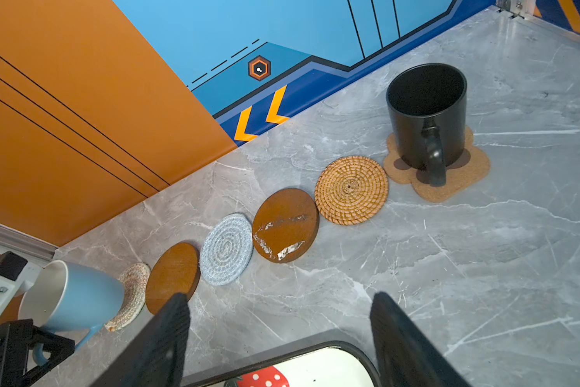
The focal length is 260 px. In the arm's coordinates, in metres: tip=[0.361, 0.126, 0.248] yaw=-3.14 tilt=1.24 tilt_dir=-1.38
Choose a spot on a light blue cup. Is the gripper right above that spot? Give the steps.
Light blue cup: at (77, 298)
Going straight down, the gripper lands at: (397, 367)
Gap right in the image ≈ -0.380 m
Gap up in the image ≈ 0.080 m
Image right, in the arm's axes = (cos(yaw), sin(yaw)) = (cos(-3.14), sin(-3.14)) = (-1.000, -0.002)
Image up, in the arm's axes = (-sin(yaw), cos(yaw)) = (0.002, -1.000)
Move = gap right × image right + gap up × image up = -0.380 × (-1.000, -0.002) + 0.080 × (0.002, -1.000) = (0.380, -0.079) m
Goal = tip + move = (0.361, 0.126) + (0.380, -0.079) = (0.741, 0.047) m
Length of the move = √(0.380² + (-0.079)²) = 0.388 m
Lined up (within 0.02 m)? 0.388 ≥ 0.02, so no
